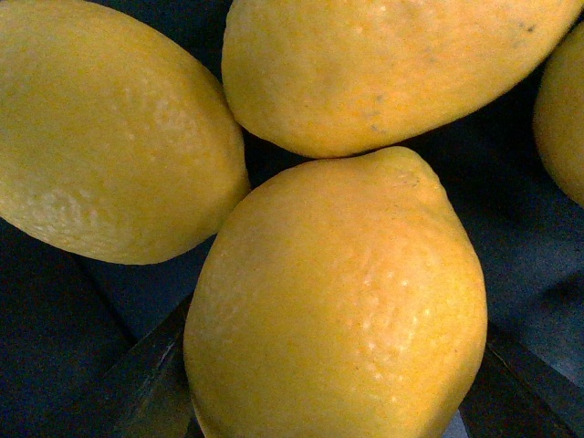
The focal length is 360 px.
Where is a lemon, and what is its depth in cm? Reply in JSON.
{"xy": [351, 77], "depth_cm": 6.1}
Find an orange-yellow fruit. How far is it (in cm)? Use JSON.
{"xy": [338, 318], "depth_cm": 5.7}
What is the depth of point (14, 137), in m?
0.066
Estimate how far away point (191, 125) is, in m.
0.075
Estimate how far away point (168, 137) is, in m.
0.073
